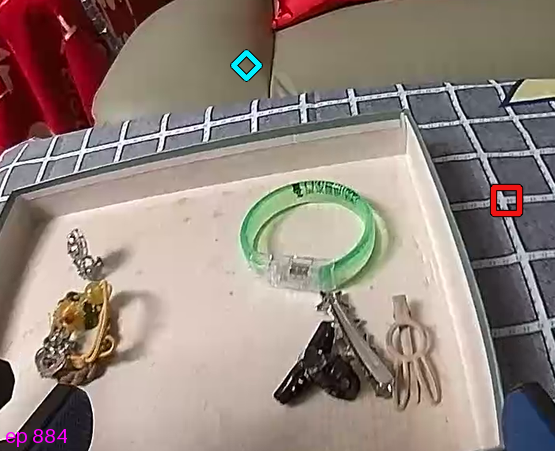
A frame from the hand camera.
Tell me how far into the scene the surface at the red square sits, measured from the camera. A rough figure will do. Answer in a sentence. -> In camera coordinates, the surface at the red square has a depth of 27 centimeters.
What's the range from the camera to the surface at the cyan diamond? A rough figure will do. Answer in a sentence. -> The distance between the lens and the surface at the cyan diamond is 62 centimeters.
